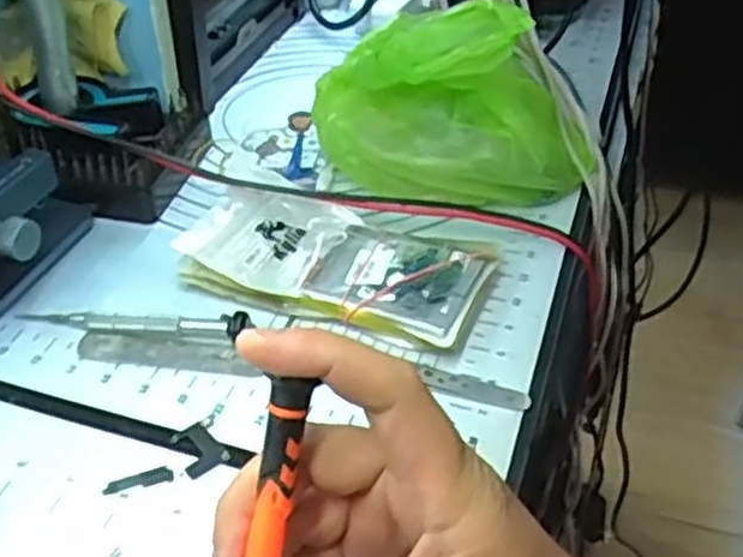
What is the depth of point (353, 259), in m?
0.45
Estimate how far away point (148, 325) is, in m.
0.44
